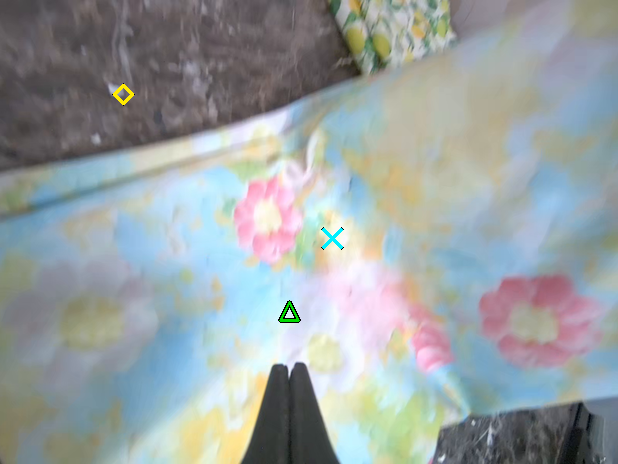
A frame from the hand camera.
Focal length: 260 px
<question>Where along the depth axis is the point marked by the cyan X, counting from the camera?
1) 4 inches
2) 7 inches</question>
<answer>2)</answer>
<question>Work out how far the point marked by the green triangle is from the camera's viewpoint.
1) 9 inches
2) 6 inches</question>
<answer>2)</answer>
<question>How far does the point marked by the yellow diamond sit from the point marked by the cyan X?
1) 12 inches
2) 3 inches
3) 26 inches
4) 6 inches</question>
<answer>4)</answer>
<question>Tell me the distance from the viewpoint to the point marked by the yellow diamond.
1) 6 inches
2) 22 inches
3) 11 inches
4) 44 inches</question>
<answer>1)</answer>
